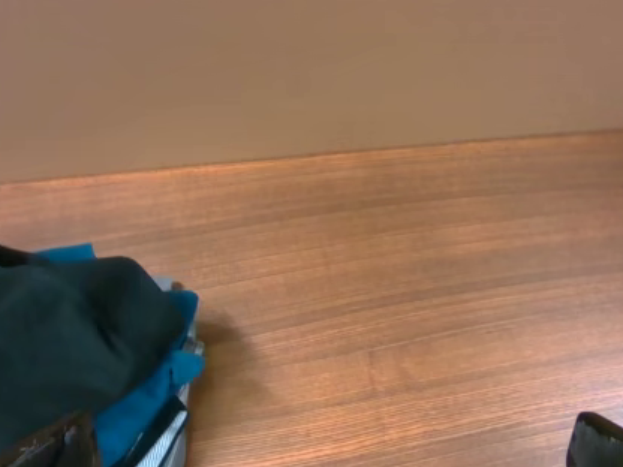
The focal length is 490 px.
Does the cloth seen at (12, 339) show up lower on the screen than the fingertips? no
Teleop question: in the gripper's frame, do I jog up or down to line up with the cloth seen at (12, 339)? down
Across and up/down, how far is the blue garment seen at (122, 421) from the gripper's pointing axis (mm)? left 151 millimeters / down 175 millimeters
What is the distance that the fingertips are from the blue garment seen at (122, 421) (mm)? 296 millimeters
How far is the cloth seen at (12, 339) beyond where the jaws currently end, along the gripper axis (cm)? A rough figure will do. 19 centimeters
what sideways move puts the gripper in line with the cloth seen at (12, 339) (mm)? left 211 millimeters
